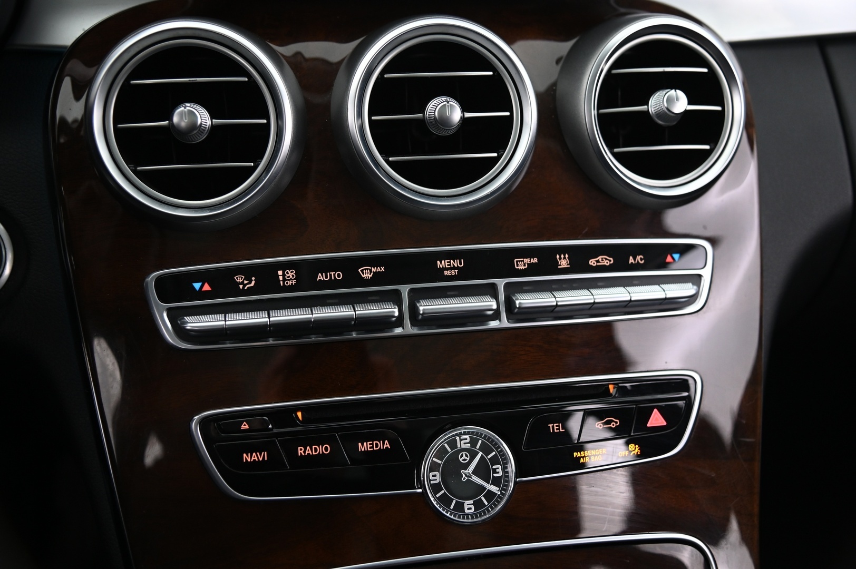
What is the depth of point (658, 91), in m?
0.404
